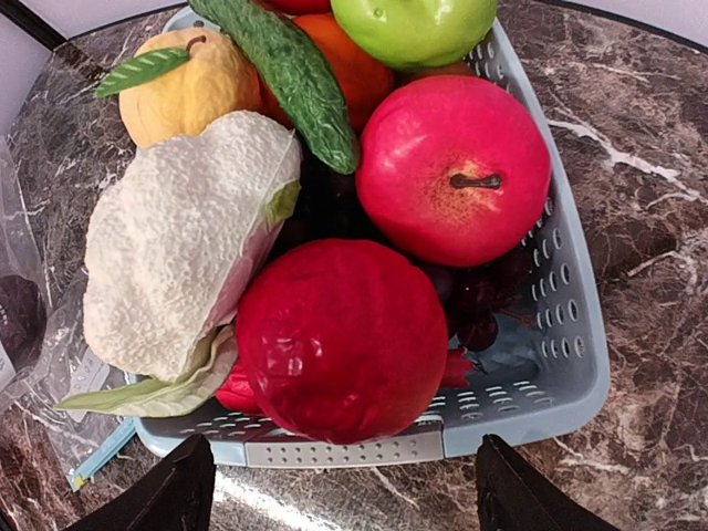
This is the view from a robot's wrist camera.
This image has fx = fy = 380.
**Question:** Which one is more distant from the lens: the dark-red glossy round fruit @ (340, 337) or the green glossy apple @ (415, 25)?
**Answer:** The green glossy apple.

**Question:** Verify: width of the dark-red glossy round fruit @ (340, 337) > 3.5 centimetres?
**Answer:** Yes.

**Question:** Tell me the distance between the green glossy apple @ (415, 25) and the dark-red glossy round fruit @ (340, 337).
**Answer:** 12.2 centimetres.

